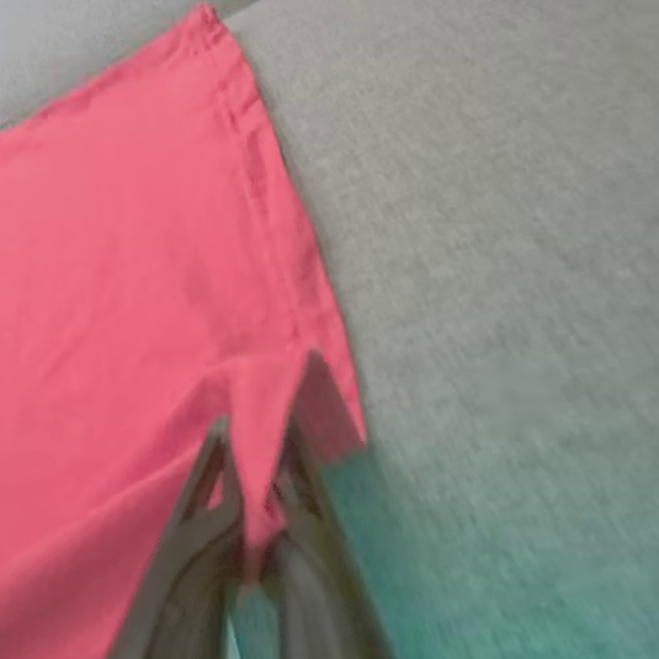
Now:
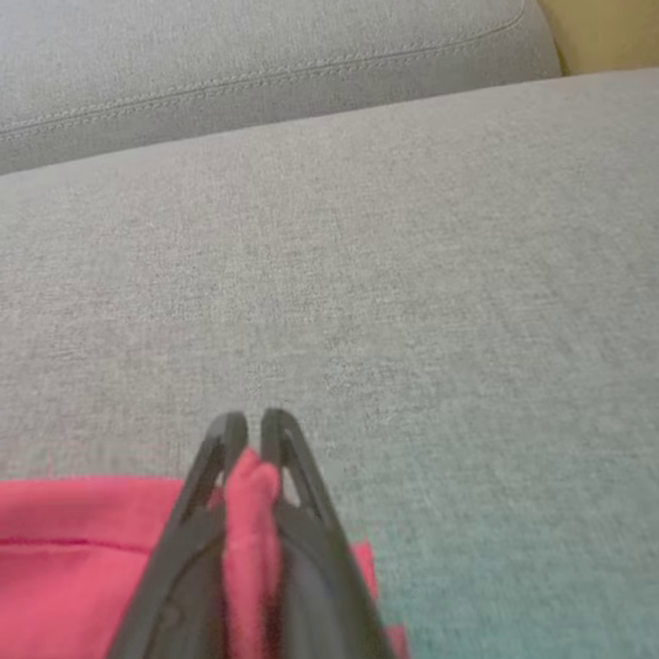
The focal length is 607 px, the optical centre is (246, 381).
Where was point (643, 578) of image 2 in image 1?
[597, 130]
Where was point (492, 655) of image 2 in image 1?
[482, 212]
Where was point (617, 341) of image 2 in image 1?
[553, 8]
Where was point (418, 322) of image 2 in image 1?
[385, 56]
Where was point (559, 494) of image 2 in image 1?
[520, 108]
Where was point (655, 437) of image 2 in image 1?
[594, 50]
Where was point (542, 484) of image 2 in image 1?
[504, 107]
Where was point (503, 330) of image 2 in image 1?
[456, 35]
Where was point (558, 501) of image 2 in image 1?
[520, 113]
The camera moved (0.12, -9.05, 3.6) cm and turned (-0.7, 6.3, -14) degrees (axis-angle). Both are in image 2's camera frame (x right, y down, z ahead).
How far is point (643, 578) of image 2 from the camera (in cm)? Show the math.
In image 1: (597, 130)
Lens distortion: small
Corrected for the turn = (597, 130) rotated by (0.7, -6.3, 14) degrees = (562, 216)
Disparity in y = 216 - 578 = -362 px
Pixels from centre = 216 - 381 = -165 px
Depth = (focal length * move down - pixels from centre * move ahead) / disparity = (607 * (-9.05) - (-165) * 3.6) / (-362) = (-5493.35 - (-594)) / (-362) = -4899.35 / (-362) = 13.5 cm
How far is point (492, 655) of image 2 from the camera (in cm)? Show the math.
In image 1: (482, 212)
Lens distortion: small
Corrected for the turn = (482, 212) rotated by (0.7, -6.3, 14) degrees = (442, 263)
Disparity in y = 263 - 655 = -392 px
Pixels from centre = 263 - 381 = -118 px
Depth = (focal length * move down - pixels from centre * move ahead) / disparity = (607 * (-9.05) - (-118) * 3.6) / (-392) = (-5493.35 - (-424.8)) / (-392) = -5068.55 / (-392) = 12.9 cm
